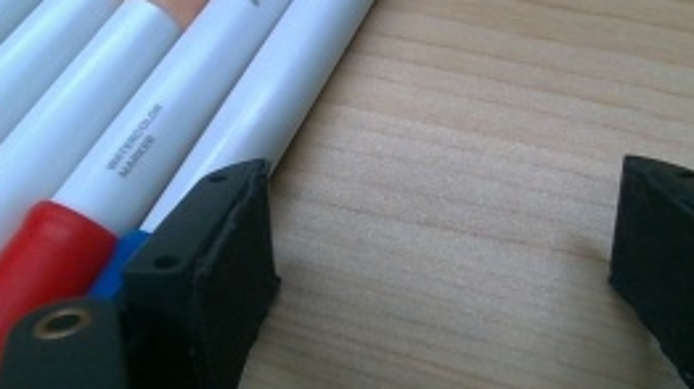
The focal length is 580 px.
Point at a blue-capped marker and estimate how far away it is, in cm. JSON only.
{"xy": [284, 78], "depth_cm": 11.1}
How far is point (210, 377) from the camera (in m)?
0.066
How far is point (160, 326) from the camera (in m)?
0.063
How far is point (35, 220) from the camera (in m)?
0.092
